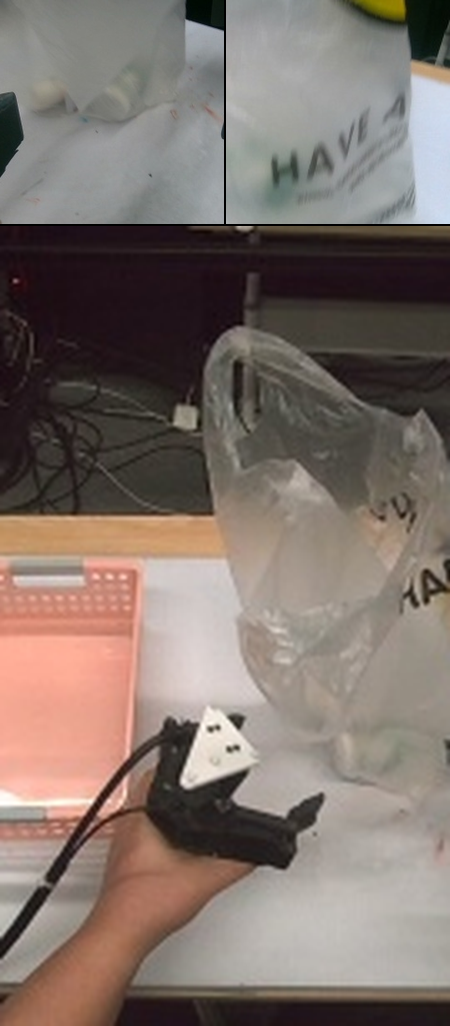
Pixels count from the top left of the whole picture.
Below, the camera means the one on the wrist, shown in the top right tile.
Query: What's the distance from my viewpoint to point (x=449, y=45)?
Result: approximately 159.0 cm
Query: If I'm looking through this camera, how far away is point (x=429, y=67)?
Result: approximately 46.3 cm
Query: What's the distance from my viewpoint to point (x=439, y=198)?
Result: approximately 21.3 cm
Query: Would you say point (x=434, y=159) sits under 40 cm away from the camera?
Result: yes
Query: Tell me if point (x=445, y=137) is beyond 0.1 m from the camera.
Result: yes
